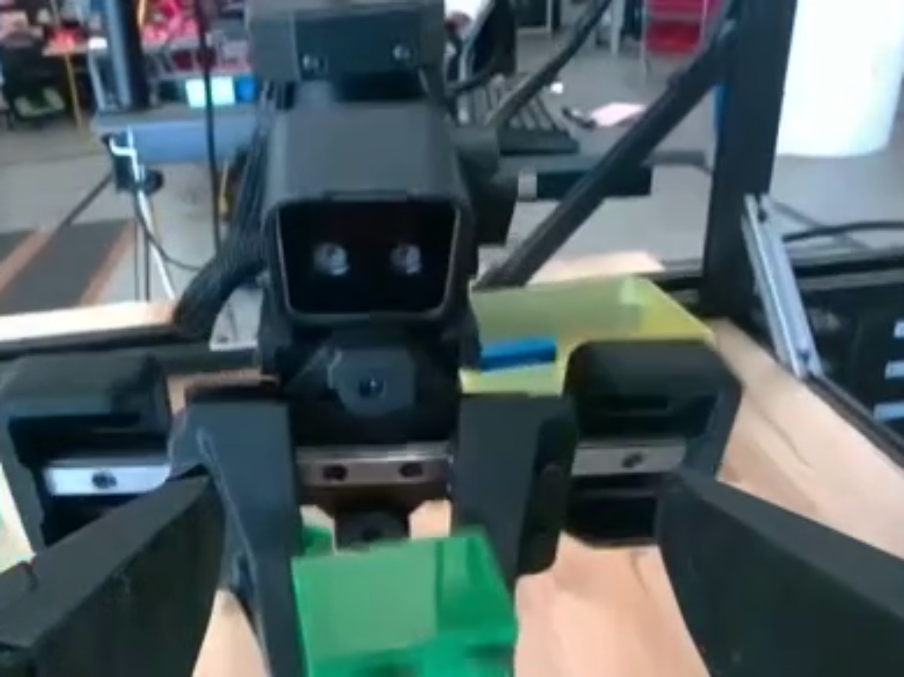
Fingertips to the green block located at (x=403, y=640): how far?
0.022 m

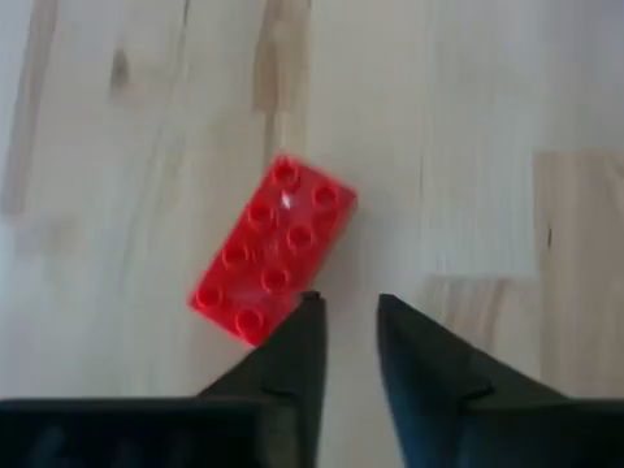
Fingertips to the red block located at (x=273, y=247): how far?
0.045 m

